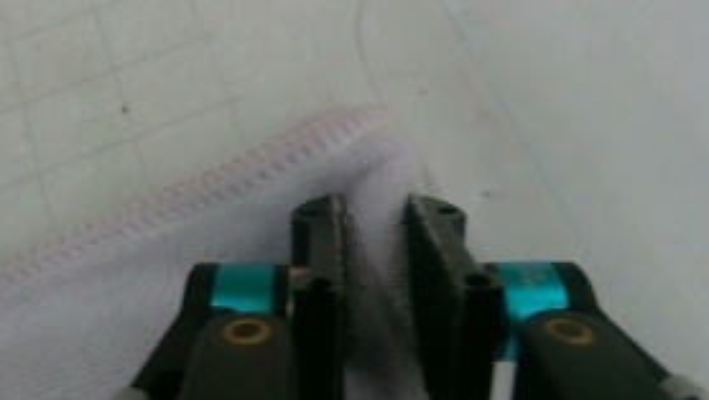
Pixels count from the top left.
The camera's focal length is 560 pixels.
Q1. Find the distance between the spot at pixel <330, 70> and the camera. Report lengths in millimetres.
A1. Its depth is about 133 millimetres.

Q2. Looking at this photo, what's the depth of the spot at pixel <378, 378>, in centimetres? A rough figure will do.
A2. Estimated at 9 centimetres.

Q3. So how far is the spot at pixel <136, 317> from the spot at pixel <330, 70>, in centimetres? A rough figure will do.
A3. I'd say 7 centimetres.

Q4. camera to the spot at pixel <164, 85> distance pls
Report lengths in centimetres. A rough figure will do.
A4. 13 centimetres.

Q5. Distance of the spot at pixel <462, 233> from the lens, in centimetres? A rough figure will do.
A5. It's 9 centimetres away.

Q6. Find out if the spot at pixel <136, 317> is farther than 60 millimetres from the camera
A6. yes

